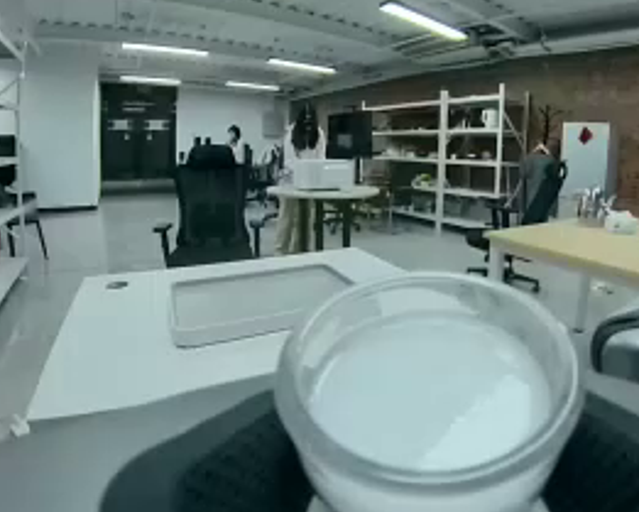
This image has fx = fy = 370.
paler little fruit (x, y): No paler little fruit in view.
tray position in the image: (248, 302)
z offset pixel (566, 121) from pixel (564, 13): 44 centimeters.
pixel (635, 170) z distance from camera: 221 centimeters.
